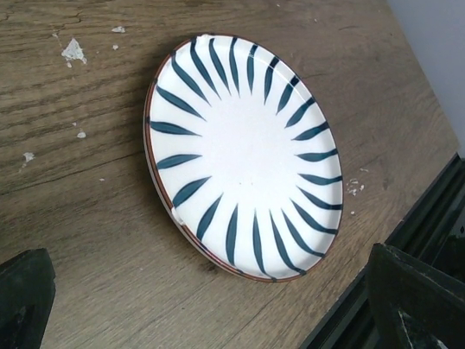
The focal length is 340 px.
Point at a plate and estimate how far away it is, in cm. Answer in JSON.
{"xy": [241, 149], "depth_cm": 27.2}
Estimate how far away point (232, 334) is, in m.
0.22
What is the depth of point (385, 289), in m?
0.09
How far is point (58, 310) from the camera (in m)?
0.17
